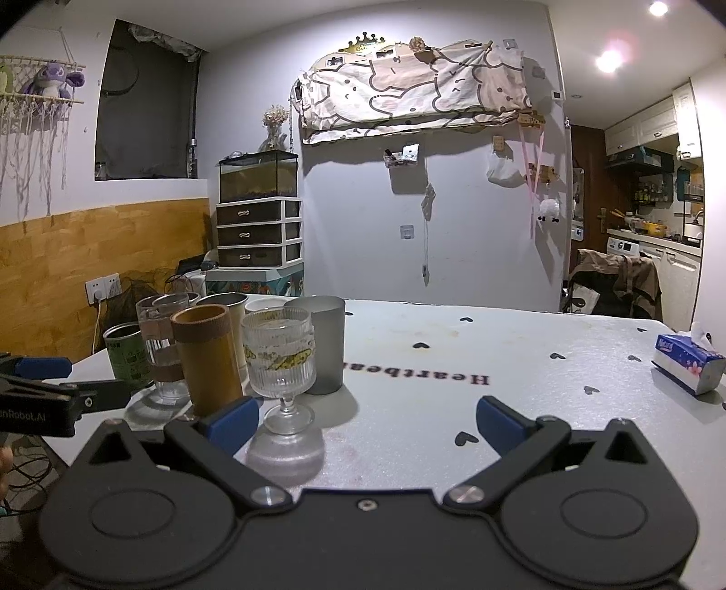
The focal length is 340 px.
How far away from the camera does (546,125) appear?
1044 mm

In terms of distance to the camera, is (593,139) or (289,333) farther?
(593,139)

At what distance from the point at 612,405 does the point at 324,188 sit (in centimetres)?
133.5

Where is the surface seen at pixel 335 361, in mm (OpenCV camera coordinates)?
(-44, 56, 412)

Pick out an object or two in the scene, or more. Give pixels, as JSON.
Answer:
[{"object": "blue-and-white tissue box", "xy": [688, 366]}, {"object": "frosted grey tumbler", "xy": [322, 343]}]

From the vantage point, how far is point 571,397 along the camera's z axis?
375mm

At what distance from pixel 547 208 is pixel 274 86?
1330 millimetres

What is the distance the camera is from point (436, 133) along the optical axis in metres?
1.188

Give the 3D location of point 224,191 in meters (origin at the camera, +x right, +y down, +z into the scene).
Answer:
(-0.637, -0.541, 1.307)

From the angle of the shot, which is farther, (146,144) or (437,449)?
(146,144)

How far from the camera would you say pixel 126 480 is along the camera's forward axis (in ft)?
0.163

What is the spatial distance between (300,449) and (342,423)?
0.062 m

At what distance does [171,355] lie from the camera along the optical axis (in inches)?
14.68

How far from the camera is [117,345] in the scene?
0.380 metres

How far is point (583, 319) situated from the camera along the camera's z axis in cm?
65.6

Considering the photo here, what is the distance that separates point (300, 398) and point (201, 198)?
4.947ft

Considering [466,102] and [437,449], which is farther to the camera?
[466,102]

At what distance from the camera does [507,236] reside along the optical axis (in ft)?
4.049
